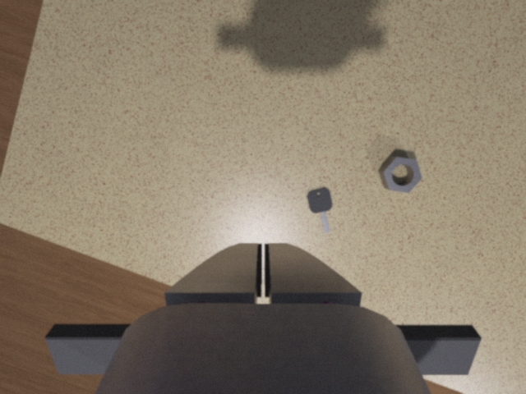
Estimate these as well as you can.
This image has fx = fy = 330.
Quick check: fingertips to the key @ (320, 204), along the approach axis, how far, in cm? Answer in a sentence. The along-axis distance from the fingertips to the key @ (320, 204) works out to 24 centimeters.
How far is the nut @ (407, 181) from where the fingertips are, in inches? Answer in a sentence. The Euclidean distance from the gripper fingertips to the nut @ (407, 181) is 12 inches.
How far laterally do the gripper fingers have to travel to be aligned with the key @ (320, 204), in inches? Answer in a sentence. Compared with the fingertips, the key @ (320, 204) sits off to the side by 3 inches to the right.
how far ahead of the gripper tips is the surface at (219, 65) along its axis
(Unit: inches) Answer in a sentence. The gripper's remaining advance to be level with the surface at (219, 65) is 11 inches.
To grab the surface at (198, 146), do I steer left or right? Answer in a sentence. In the photo, the surface at (198, 146) is found to the left of the gripper.
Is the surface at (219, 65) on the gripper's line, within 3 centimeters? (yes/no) No
